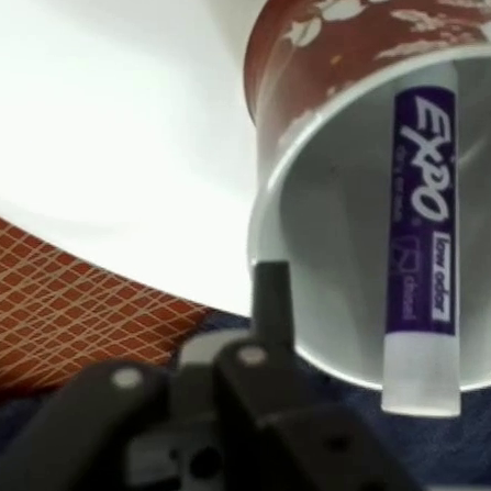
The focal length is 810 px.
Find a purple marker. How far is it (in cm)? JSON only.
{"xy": [419, 338], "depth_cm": 18.2}
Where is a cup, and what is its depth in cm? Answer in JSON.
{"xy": [400, 3], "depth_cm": 17.9}
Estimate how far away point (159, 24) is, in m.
0.239
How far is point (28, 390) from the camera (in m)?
0.698
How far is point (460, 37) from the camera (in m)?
0.157
